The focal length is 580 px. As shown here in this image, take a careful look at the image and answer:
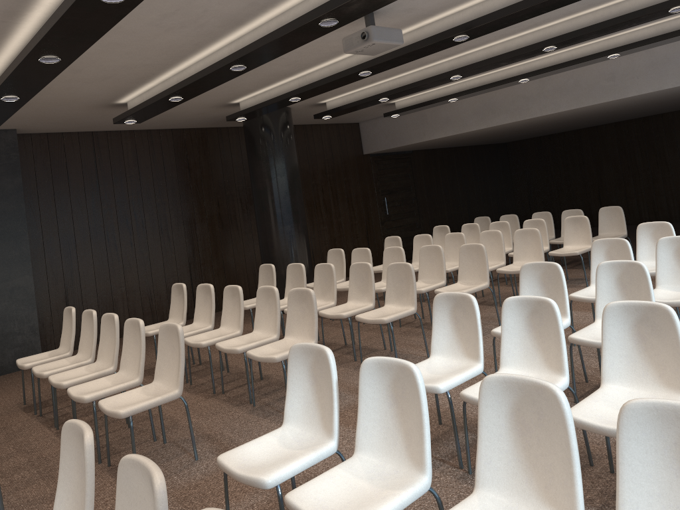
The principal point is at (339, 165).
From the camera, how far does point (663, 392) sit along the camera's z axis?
9.23 ft

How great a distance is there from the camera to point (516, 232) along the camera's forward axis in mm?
7521

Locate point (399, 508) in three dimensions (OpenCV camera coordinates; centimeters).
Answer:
(22, 129, 219)

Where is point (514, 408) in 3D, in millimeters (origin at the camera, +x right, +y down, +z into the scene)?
(644, 897, 2142)

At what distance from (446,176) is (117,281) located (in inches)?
323

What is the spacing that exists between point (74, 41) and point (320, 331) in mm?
4737

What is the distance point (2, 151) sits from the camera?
7.71m

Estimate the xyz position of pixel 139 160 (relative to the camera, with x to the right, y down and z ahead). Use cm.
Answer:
(-321, -8, 930)

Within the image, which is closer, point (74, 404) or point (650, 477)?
point (650, 477)

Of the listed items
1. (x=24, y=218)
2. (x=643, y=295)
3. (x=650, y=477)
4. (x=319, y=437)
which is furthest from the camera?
(x=24, y=218)

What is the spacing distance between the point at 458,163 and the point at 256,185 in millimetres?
7059

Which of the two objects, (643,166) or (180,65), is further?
(643,166)

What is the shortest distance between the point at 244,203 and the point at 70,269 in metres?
3.09

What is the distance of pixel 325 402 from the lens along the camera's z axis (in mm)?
2933

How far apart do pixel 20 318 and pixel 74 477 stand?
20.1 ft

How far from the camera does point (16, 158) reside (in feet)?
25.6

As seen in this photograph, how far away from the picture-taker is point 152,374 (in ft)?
20.9

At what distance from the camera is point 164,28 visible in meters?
4.63

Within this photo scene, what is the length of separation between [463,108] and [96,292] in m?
6.77

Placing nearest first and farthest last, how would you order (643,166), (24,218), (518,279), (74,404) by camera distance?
(74,404) → (24,218) → (518,279) → (643,166)

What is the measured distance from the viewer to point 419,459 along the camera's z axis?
2.38 m

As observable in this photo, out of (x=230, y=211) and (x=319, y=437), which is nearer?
(x=319, y=437)

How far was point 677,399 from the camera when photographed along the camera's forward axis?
8.95 ft
